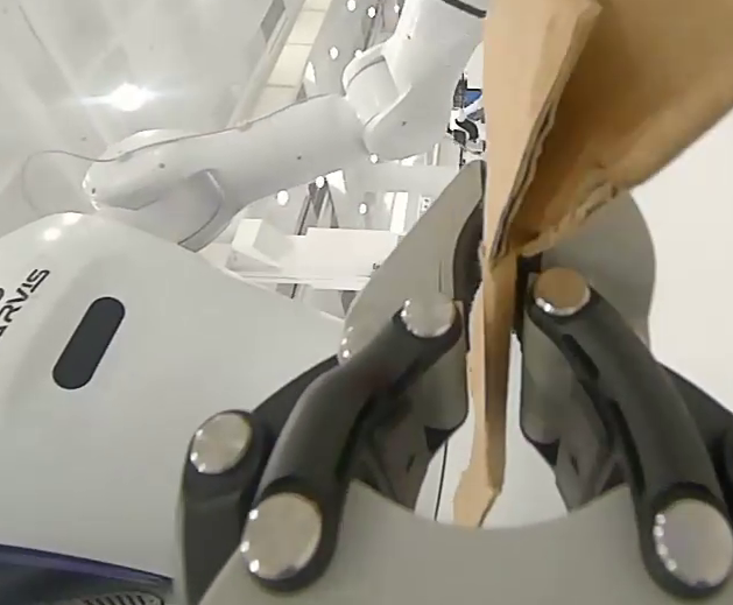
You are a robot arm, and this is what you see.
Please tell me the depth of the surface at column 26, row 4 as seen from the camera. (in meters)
~3.613 m.
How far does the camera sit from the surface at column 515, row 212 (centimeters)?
~8.9 cm.
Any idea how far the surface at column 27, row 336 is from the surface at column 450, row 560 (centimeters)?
~43.2 cm.
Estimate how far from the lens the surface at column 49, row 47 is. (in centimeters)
~384.6 cm.
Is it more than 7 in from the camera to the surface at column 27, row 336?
Yes.
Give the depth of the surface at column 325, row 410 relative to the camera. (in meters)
~0.080 m.
